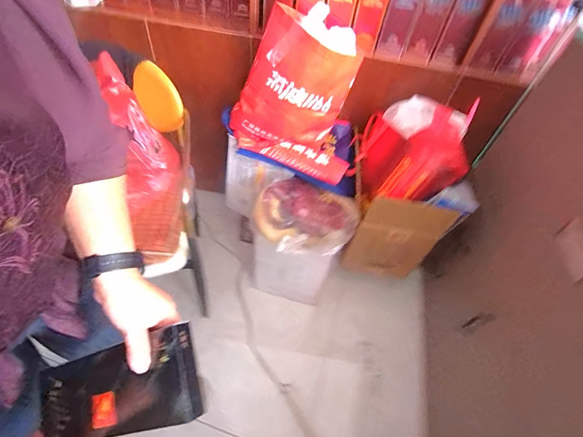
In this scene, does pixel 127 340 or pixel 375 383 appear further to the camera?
pixel 375 383

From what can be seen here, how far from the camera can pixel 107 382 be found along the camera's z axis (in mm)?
389

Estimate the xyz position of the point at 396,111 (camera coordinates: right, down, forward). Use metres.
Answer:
(0.356, -0.365, 1.036)

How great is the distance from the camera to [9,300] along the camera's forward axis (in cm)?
23.4

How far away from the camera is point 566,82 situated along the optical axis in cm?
93.4

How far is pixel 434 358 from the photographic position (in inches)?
45.53

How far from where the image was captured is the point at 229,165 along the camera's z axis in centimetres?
114.5

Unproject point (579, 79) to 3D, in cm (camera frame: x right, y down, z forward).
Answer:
(85.9, -41.5, 91.2)

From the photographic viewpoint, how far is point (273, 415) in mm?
1011

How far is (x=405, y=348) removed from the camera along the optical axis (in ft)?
3.923

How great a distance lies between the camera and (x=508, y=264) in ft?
3.861

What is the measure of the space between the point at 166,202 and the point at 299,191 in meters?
0.427

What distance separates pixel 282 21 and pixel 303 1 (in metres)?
0.212

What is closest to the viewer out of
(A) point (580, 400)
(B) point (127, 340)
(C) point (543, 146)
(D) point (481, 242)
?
(B) point (127, 340)

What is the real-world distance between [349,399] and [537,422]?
0.569m

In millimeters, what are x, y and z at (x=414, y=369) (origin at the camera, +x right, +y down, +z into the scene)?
(460, 566, 1146)

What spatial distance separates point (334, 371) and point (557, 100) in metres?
1.174

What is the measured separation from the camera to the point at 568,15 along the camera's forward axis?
3.085ft

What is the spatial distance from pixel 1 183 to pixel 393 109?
1.075m

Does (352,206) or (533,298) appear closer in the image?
(352,206)

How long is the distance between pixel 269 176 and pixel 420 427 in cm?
99.1

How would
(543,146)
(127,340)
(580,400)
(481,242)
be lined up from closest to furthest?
(127,340) < (580,400) < (543,146) < (481,242)

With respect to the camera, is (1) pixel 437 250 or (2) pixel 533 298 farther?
(1) pixel 437 250
